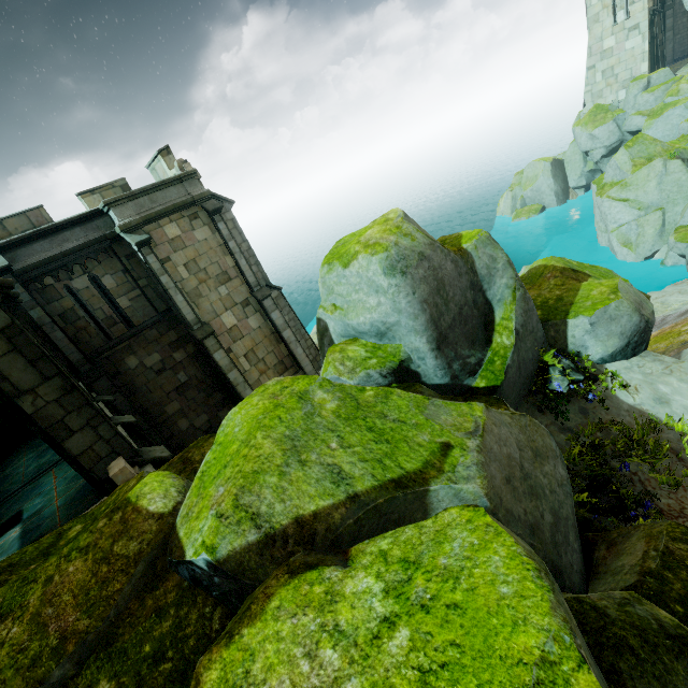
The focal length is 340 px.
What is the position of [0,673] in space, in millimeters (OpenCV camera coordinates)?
(-2808, 2694, 2812)

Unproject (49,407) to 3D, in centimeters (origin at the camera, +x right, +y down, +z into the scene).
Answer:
(-531, 115, 621)

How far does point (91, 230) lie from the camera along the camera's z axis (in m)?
14.3

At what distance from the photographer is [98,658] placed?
279cm

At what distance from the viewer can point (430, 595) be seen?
1777mm

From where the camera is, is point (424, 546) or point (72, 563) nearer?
point (424, 546)

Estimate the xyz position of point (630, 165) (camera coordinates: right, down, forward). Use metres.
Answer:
(21.12, -13.19, 25.36)

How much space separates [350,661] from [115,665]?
232 centimetres

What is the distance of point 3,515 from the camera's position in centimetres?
791

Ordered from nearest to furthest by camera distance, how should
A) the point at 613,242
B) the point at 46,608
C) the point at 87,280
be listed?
the point at 46,608 < the point at 87,280 < the point at 613,242

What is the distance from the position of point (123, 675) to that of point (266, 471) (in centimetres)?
176

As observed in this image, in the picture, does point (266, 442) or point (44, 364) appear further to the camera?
point (44, 364)

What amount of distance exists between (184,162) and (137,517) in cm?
1683

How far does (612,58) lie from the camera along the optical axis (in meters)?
36.2

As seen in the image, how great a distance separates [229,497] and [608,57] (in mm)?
54224

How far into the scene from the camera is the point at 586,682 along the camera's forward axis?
4.47ft

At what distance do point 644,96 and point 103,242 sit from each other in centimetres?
4913

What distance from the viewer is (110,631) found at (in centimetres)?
294

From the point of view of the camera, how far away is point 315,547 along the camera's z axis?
9.02 ft

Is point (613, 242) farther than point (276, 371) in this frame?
Yes

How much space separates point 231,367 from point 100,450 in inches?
408

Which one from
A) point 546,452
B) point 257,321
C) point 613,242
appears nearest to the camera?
point 546,452

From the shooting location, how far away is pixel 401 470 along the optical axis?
3.17 metres
